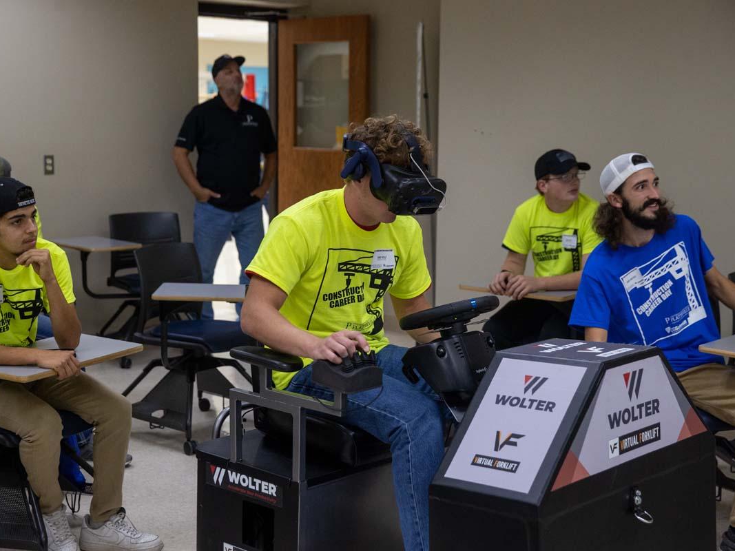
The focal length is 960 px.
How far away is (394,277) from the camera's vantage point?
106 inches

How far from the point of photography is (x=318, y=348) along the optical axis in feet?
7.22

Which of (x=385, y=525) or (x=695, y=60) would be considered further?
(x=695, y=60)

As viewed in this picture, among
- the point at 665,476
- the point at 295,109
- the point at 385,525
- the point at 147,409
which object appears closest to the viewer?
the point at 665,476

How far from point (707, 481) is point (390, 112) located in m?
5.05

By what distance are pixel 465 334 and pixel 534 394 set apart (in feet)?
1.42

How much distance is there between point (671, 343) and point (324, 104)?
4.49m

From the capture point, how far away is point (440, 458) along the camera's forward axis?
229 cm

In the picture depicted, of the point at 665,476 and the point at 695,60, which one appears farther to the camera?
the point at 695,60

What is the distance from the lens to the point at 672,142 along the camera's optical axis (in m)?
5.18

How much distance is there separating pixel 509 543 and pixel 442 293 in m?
4.42

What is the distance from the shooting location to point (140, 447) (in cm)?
431

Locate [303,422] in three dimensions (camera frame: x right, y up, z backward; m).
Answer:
(-0.16, -0.36, -2.33)

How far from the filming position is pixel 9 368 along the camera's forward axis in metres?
2.92

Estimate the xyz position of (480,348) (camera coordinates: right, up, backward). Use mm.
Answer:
(270, -174, -2298)

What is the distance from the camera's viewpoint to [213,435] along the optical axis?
9.21 feet

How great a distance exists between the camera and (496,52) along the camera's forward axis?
5783mm

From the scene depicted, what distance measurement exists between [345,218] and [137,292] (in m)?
3.58

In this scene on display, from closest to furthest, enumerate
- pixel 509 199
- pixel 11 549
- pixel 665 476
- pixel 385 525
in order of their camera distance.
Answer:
pixel 665 476
pixel 385 525
pixel 11 549
pixel 509 199

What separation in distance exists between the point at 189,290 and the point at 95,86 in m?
2.72

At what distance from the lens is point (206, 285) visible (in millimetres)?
4422

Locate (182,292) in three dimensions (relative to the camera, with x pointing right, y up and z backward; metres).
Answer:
(-0.81, -0.07, -4.17)

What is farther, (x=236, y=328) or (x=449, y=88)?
(x=449, y=88)
